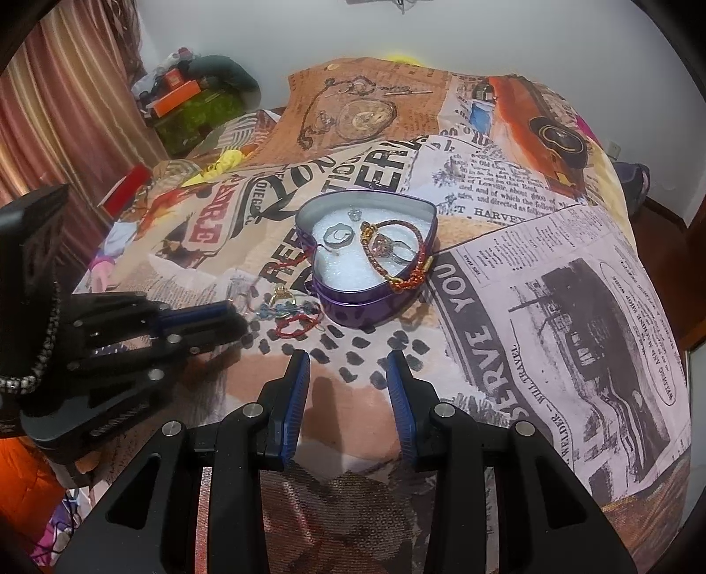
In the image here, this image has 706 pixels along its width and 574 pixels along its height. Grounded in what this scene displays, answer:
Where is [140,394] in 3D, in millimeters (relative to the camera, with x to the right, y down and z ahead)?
(-84, 42, 83)

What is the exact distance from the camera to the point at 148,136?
3.900ft

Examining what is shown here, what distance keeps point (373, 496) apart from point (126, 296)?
0.180 metres

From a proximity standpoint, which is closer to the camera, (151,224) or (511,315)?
(511,315)

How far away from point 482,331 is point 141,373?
18.1 centimetres

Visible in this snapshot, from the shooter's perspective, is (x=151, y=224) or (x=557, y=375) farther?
(x=151, y=224)

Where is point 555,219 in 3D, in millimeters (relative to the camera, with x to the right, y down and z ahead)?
(190, -65, 185)

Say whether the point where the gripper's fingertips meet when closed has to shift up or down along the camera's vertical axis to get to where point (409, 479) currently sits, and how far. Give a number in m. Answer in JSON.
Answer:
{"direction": "down", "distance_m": 0.042}

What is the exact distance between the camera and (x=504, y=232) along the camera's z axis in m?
0.189

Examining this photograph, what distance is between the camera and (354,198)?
20.0 cm

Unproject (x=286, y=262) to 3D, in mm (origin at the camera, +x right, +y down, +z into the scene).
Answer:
(-44, -22, 203)

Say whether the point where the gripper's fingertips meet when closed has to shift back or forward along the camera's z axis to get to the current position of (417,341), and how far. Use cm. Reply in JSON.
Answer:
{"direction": "forward", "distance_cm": 2.3}

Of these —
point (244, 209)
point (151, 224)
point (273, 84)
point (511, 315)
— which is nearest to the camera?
point (511, 315)

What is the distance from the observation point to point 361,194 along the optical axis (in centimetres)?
19.9

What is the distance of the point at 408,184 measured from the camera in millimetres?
242

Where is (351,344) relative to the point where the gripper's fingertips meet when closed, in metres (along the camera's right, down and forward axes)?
(0.003, -0.005, 0.033)

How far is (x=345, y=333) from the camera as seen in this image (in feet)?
0.549

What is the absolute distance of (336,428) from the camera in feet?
0.404

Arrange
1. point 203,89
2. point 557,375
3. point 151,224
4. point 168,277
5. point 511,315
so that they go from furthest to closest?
point 203,89, point 151,224, point 168,277, point 511,315, point 557,375

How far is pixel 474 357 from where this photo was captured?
0.452 feet

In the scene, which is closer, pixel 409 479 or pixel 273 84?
pixel 409 479

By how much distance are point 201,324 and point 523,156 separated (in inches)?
21.05

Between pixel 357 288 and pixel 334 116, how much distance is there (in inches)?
19.53

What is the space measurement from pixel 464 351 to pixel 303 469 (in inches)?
4.16

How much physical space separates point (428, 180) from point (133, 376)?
27.0 cm

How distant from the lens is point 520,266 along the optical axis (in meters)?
0.166

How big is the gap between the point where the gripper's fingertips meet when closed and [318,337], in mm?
38
